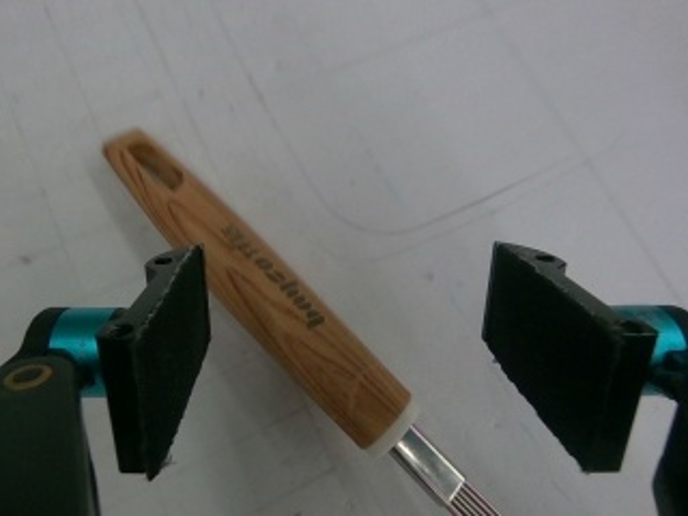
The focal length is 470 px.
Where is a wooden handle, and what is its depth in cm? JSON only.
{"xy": [269, 297], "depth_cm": 12.7}
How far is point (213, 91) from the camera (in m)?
0.165
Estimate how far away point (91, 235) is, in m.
0.148
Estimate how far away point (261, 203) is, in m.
0.155
